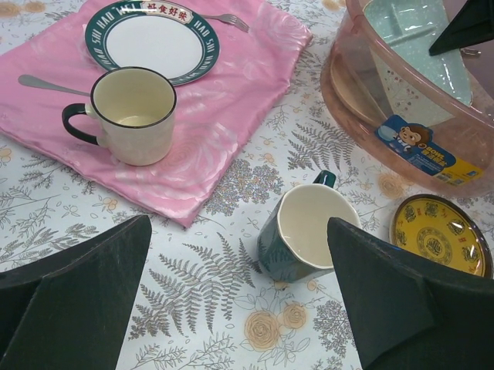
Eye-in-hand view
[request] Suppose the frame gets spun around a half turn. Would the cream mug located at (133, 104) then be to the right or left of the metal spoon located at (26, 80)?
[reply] left
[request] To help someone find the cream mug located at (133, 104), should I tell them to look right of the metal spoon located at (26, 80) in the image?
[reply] yes
